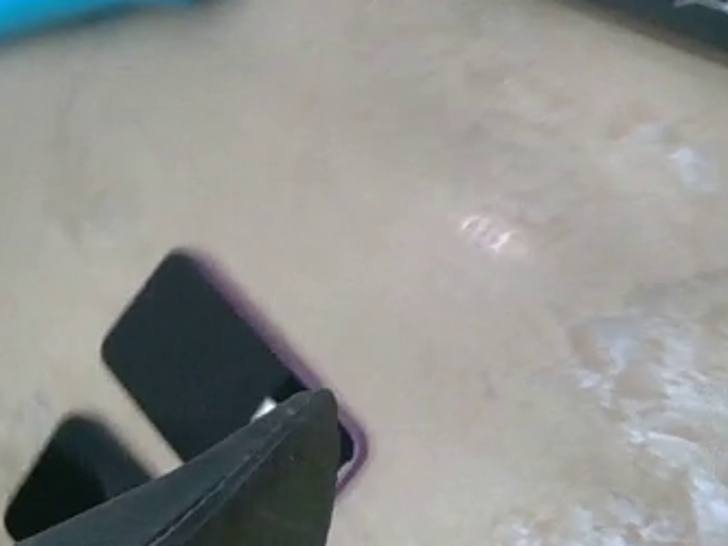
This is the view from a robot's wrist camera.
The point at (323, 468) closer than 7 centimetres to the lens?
no
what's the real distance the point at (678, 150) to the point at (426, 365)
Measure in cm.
13.7
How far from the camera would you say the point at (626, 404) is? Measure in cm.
35.5
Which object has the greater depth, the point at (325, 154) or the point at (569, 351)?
point at (325, 154)
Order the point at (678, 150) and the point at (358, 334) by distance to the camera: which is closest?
point at (678, 150)
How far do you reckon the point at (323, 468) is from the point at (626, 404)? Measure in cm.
23.9
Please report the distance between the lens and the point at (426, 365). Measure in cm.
40.5
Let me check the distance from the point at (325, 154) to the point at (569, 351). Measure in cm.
15.6
